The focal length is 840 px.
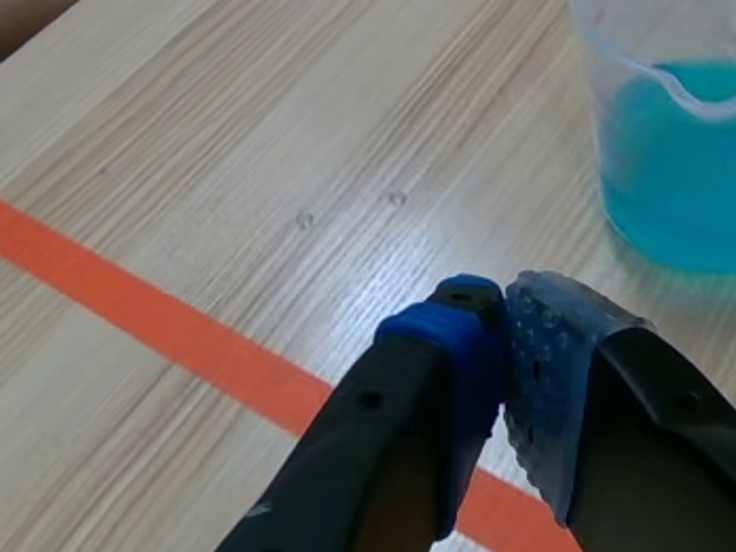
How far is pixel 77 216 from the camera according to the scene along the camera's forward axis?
343 mm

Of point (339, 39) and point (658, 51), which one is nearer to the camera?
point (658, 51)

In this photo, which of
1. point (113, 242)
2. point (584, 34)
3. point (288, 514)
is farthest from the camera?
point (113, 242)

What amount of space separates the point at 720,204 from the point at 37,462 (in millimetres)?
229

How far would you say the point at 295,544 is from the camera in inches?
2.61

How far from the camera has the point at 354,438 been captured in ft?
0.261

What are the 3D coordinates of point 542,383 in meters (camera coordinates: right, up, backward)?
(0.023, -0.014, -0.106)

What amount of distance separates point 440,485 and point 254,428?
0.572 feet

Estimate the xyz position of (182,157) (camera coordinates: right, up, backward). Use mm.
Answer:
(-76, 49, -351)

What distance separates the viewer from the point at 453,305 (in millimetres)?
107

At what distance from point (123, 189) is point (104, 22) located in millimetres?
122

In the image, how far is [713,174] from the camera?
0.739ft

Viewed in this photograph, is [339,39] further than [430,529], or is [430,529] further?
[339,39]

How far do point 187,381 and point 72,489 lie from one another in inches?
1.89

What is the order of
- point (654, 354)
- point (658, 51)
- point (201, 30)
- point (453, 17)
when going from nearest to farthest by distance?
1. point (654, 354)
2. point (658, 51)
3. point (453, 17)
4. point (201, 30)

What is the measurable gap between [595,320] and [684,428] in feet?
0.073

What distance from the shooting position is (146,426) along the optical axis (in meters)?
0.277

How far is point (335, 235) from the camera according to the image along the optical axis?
0.309m

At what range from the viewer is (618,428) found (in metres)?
0.088

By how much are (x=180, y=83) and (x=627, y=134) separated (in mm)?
221

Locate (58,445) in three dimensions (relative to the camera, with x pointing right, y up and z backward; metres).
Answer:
(-0.101, -0.055, -0.280)

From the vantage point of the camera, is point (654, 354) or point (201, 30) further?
point (201, 30)

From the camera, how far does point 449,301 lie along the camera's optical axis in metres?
0.109
